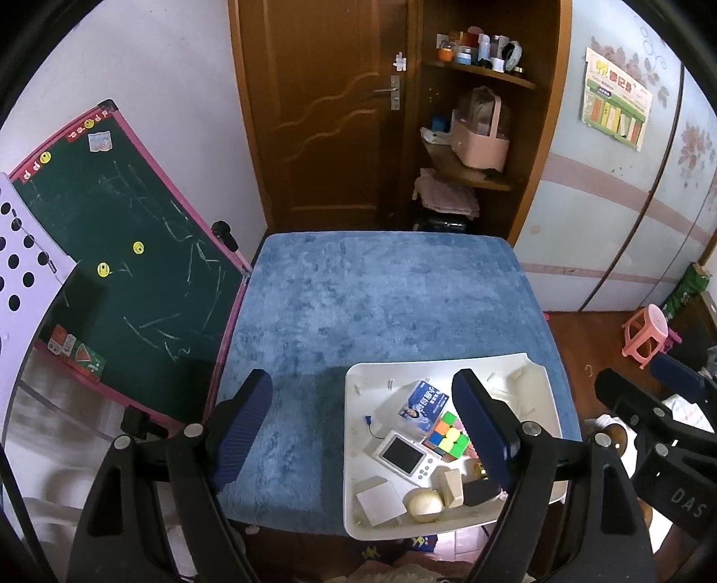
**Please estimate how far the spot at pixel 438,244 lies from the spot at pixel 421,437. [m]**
0.451 m

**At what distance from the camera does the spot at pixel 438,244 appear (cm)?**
63.9 cm

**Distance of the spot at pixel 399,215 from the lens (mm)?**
1543 mm

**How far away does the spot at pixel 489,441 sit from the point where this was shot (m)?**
0.075 m

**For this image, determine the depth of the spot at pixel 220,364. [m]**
0.591 m

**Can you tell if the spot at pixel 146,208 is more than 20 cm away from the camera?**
yes

